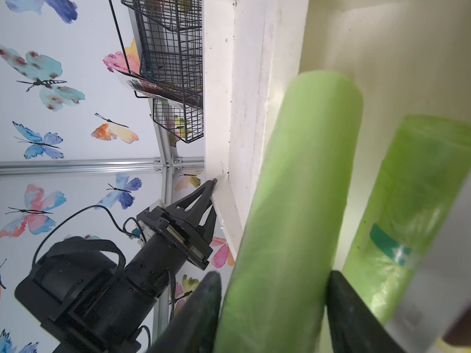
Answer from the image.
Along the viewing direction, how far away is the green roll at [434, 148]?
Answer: Somewhere near 87 millimeters.
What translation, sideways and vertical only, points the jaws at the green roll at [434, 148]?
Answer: Shift 68 millimeters to the right and 54 millimeters up.
